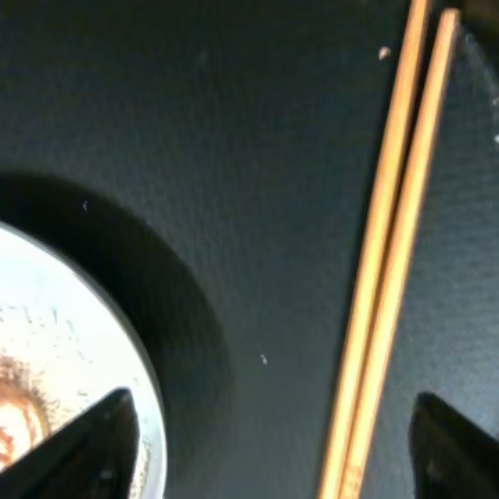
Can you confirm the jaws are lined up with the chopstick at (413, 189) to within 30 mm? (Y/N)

N

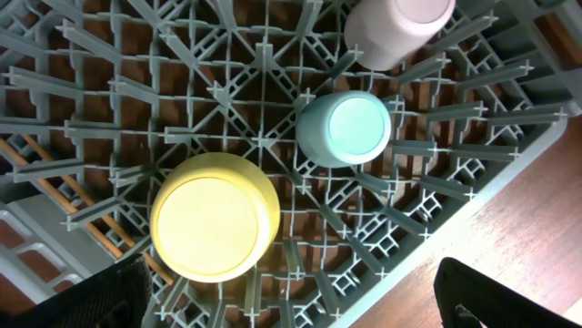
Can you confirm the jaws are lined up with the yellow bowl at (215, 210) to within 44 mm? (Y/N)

N

